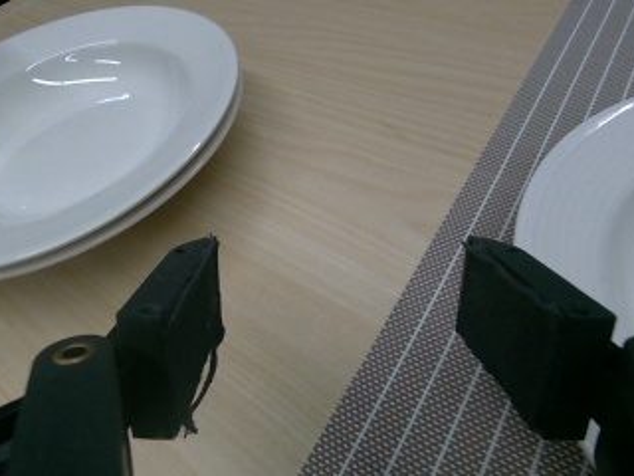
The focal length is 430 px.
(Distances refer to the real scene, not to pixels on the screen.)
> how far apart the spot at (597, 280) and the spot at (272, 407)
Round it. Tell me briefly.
roughly 0.12 metres
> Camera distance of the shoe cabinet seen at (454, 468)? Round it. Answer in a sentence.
The camera can't see the shoe cabinet from here.
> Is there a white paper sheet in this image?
No
